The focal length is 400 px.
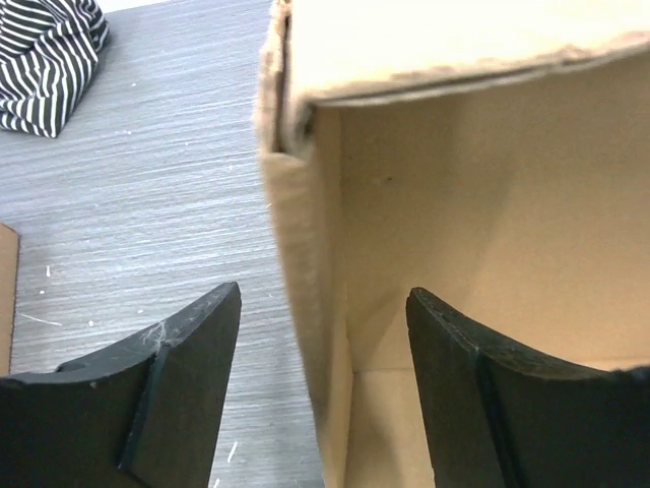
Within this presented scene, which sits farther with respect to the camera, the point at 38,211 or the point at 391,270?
the point at 38,211

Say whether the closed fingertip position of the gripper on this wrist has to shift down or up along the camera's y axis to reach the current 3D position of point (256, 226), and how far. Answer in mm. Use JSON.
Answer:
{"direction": "up", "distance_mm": 31}

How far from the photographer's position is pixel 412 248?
16.7 centimetres

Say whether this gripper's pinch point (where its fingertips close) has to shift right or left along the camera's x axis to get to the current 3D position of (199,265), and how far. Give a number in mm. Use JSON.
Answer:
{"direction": "left", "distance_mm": 88}

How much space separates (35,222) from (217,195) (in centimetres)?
16.1

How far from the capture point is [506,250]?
16.6 centimetres

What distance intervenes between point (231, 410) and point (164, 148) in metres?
0.234

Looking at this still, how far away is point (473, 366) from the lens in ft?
0.274

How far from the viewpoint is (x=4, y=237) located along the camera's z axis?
304 millimetres

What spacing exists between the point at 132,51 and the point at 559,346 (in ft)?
1.606

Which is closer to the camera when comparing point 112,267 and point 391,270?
point 391,270

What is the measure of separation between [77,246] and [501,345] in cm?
32.2

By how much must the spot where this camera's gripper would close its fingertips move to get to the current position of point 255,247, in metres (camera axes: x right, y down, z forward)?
(-0.048, -0.016, 0.134)

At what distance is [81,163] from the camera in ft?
1.173

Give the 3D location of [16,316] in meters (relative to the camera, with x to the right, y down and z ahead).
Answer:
(-0.224, 0.051, 0.285)

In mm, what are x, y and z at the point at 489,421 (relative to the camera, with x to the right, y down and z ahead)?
(31, 34, 76)

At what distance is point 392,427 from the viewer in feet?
0.681

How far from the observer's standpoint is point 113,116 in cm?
38.4

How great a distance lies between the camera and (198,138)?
0.349 m

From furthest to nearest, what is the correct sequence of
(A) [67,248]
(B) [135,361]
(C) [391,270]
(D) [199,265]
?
(A) [67,248] > (D) [199,265] > (C) [391,270] > (B) [135,361]

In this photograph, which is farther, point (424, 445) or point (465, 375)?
point (424, 445)

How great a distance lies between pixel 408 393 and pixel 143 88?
37.9 centimetres

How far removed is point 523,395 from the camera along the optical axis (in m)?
0.063

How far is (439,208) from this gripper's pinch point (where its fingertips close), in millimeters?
56

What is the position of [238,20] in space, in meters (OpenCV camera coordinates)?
(-0.097, -0.249, 0.436)

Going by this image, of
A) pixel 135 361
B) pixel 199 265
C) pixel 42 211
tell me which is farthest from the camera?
pixel 42 211

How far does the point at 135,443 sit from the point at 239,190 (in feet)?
0.842
